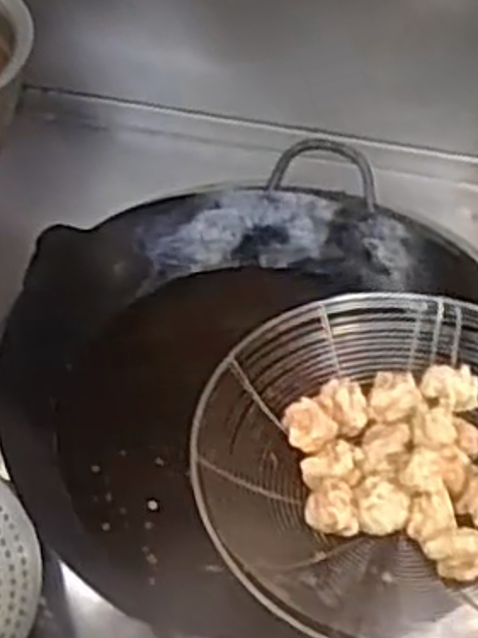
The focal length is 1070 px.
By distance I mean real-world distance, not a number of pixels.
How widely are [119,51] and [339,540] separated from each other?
0.816m

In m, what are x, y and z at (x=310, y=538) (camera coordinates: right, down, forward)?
(0.044, 0.137, 0.671)

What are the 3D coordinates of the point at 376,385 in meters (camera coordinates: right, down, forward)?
(0.093, 0.045, 0.737)

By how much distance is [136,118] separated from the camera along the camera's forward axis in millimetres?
1373

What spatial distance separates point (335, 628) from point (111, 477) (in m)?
0.310

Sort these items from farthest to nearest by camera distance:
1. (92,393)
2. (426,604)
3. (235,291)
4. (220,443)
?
(235,291) → (92,393) → (220,443) → (426,604)

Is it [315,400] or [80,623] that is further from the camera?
[80,623]

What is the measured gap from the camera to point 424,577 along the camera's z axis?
0.660 m

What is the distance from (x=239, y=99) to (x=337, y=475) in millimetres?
729

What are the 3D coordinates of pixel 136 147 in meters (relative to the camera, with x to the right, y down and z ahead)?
(-0.134, -0.225, 1.399)

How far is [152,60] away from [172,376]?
546 mm

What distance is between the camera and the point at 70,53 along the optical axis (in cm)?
133.1

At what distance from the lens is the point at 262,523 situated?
2.209ft

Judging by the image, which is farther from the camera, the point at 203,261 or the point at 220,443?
the point at 203,261

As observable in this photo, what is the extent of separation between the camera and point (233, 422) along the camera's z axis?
707 millimetres

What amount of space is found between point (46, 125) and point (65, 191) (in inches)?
3.65

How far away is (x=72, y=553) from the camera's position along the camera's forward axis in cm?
81.2

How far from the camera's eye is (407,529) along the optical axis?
67.3 centimetres

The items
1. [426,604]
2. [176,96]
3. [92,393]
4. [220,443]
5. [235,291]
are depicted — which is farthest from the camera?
[176,96]

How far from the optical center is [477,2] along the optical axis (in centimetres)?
132.5

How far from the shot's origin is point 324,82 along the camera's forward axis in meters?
1.275

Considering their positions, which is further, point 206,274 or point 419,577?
point 206,274

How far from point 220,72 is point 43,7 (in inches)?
9.12
